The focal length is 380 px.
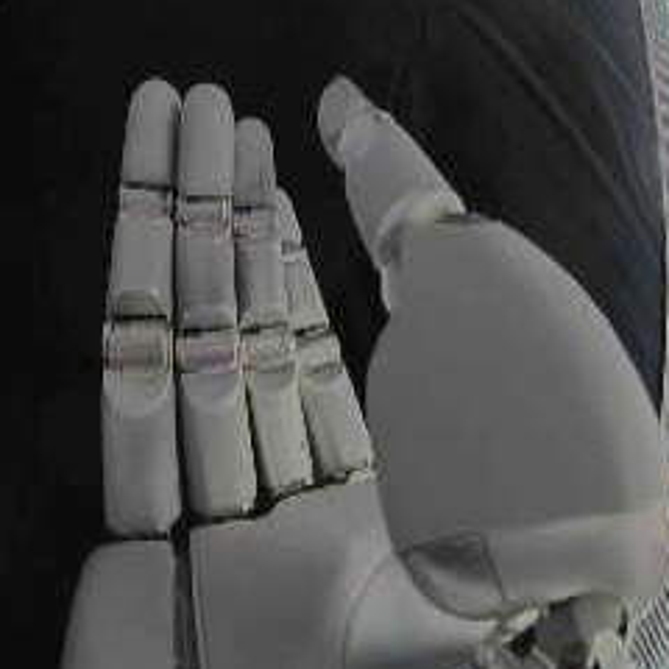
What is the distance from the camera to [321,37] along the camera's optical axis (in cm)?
59.1

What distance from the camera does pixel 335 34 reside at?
0.60m

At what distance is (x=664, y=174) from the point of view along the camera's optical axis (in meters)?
1.15

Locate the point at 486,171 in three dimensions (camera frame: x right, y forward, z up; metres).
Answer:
(0.328, 0.735, 0.279)

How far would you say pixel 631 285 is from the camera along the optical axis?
0.96m

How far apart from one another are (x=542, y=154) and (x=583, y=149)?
239 millimetres

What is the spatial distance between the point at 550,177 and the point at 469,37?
356 millimetres

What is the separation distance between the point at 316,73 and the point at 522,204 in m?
0.52

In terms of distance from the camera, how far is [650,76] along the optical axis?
4.083ft

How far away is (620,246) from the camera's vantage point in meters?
0.95

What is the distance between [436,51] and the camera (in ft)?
2.29

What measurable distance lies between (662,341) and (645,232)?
13.07 inches

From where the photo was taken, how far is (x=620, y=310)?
926 mm

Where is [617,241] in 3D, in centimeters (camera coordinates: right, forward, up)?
(88.0, 94.4, 20.8)

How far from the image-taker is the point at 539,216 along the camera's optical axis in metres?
0.80

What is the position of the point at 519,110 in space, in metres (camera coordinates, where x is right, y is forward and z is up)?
(0.463, 0.794, 0.445)
